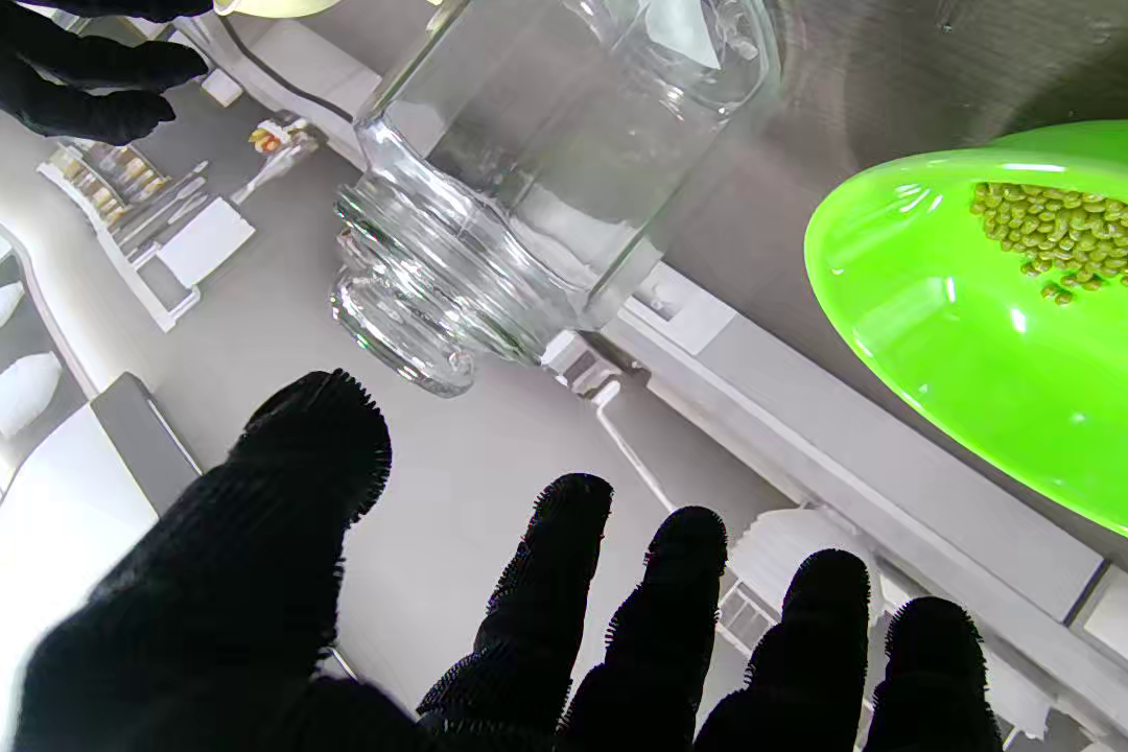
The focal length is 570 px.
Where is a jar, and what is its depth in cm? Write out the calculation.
Location: (536, 137)
Edge pixels: (402, 71), (645, 228)
Span in the image = √((645 - 402)² + (228 - 71)²) = 289 px
Actual span ≈ 9.0 cm
Depth = focal length × actual span / span in the image = 570 × 9.0 / 289 = 17.8 cm
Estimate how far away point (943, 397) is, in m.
0.23
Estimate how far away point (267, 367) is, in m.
0.56
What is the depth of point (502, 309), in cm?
19.9
